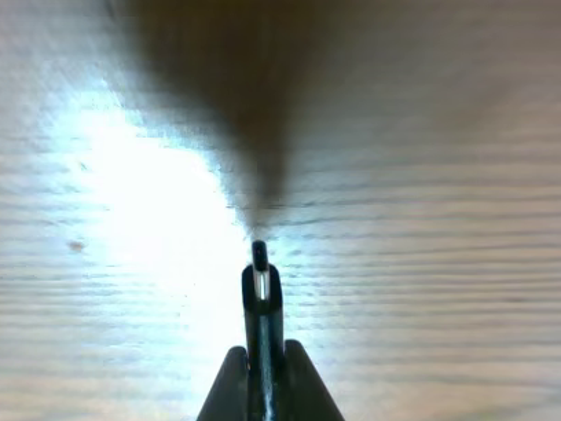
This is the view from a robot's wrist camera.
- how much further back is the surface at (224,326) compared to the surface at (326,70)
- about 42 mm
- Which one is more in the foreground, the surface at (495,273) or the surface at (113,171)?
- the surface at (113,171)
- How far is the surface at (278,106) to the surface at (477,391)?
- about 135 mm
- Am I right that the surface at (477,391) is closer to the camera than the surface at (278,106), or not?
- no
